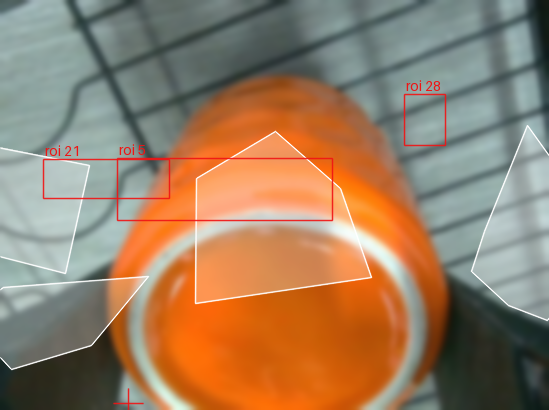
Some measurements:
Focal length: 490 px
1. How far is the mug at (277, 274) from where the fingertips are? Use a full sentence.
Measured from the fingertips, the mug at (277, 274) is 1.8 inches away.
